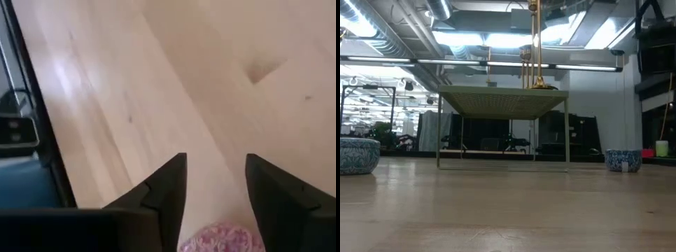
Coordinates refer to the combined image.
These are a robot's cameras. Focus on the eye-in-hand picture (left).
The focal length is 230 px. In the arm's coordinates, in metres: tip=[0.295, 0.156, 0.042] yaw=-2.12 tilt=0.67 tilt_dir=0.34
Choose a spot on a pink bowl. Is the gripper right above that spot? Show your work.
Pink bowl: pixel (221, 237)
Going straight down, the gripper lands at: (255, 155)
Error right in the image: about -0.023 m
Error up in the image: about -0.059 m
Image right, in the arm's axes = (cos(yaw), sin(yaw)) = (cos(-2.12), sin(-2.12)) = (-0.522, -0.853)
Image up, in the arm's axes = (-sin(yaw), cos(yaw)) = (0.853, -0.522)
Move = error right * image right + error up * image up = -0.023 * (-0.522, -0.853) + (-0.059) * (0.853, -0.522) = (-0.038, 0.050) m
New position = tip + move = (0.295, 0.156) + (-0.038, 0.050) = (0.257, 0.206) m
Distance to move = sqrt((-0.038)^2 + 0.050^2) = 0.063 m
Lined up (within 0.02 m)? 0.063 >= 0.02, so no
